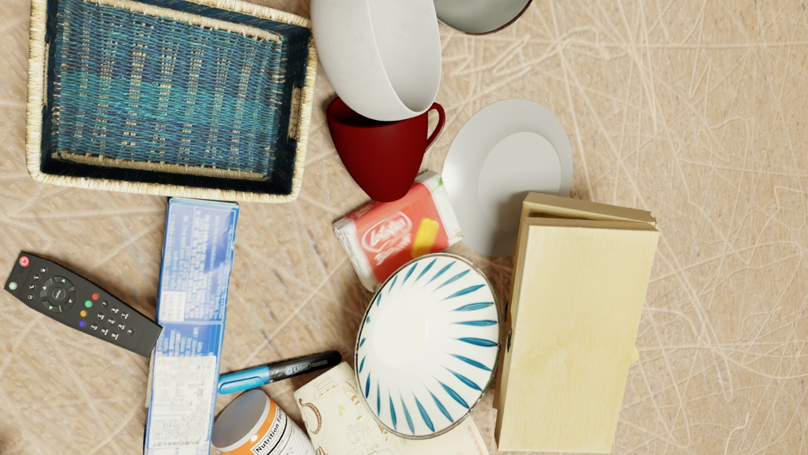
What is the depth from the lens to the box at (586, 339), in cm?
58.4
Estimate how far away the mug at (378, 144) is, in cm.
52.3
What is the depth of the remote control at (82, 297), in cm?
44.3
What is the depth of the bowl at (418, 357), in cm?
57.2
